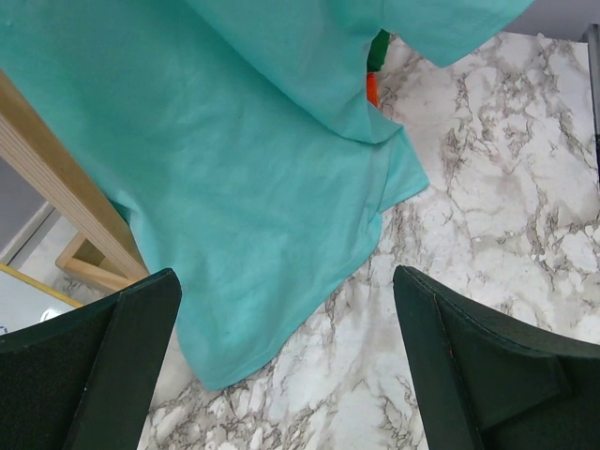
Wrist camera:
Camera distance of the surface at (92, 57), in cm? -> 27.4cm
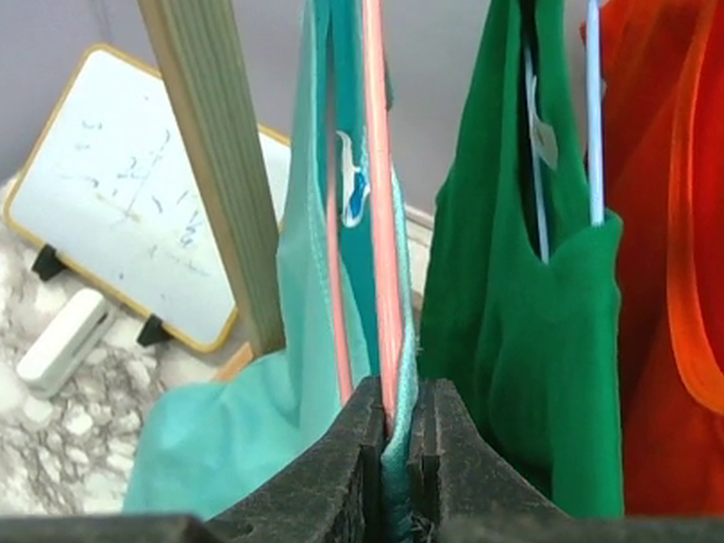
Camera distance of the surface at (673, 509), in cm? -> 26.4cm
